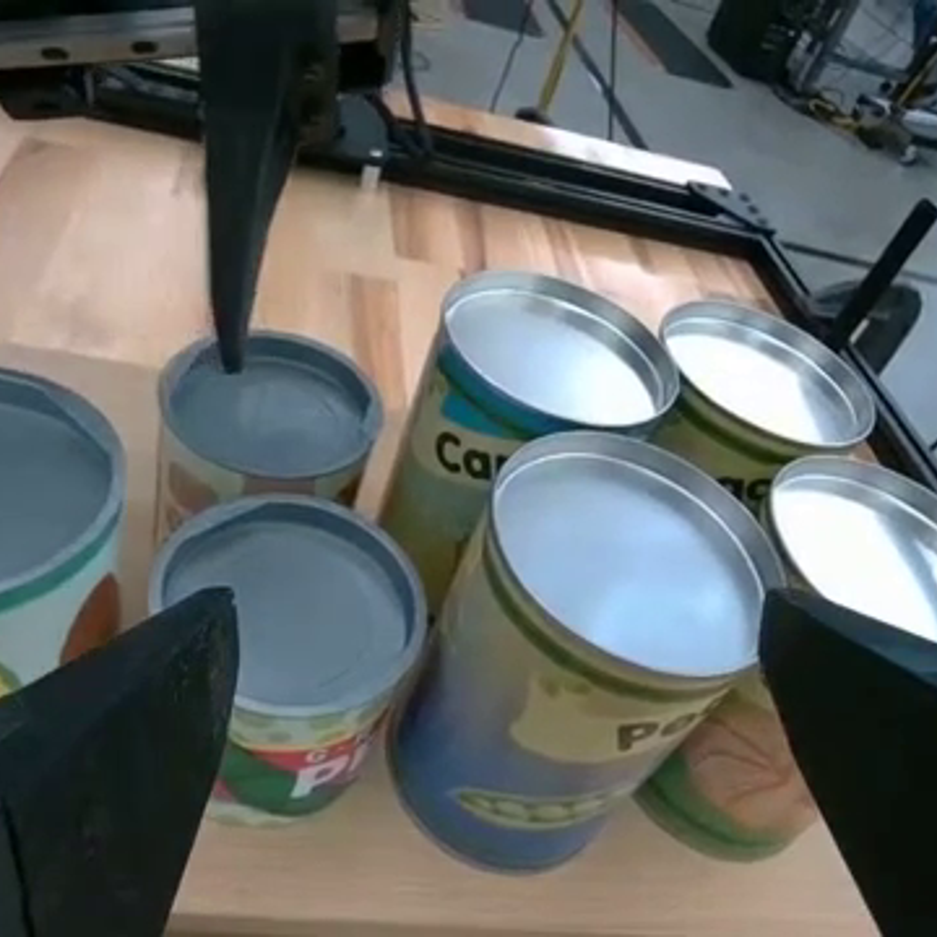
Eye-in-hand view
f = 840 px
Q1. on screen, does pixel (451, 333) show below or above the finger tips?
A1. above

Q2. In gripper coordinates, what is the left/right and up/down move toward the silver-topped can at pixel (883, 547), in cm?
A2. 10.1 to the right, 3.5 down

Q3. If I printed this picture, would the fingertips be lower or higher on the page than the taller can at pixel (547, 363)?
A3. lower

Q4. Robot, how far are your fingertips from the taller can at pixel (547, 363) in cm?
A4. 13.1

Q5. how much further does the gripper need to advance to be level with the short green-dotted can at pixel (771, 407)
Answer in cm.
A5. 13.7

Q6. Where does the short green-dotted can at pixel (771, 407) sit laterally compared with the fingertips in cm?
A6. 8.6 to the right

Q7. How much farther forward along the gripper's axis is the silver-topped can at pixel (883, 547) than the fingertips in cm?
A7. 9.3

